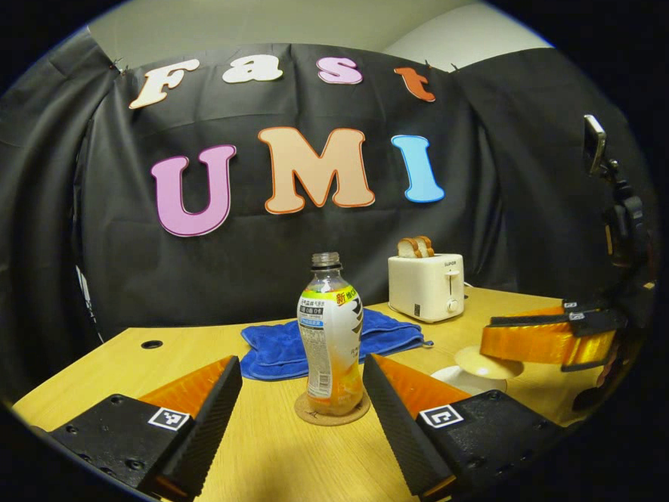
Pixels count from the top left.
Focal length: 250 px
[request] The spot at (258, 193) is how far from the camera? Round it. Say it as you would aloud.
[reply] sixty-six centimetres
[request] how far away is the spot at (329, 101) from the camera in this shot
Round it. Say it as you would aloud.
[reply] seventy-four centimetres
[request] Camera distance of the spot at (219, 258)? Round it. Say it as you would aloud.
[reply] sixty-three centimetres
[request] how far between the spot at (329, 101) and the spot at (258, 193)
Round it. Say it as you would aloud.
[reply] forty-nine centimetres
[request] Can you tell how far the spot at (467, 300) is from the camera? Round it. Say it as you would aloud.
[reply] sixty-seven centimetres
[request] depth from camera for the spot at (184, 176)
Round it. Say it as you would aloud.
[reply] sixty centimetres
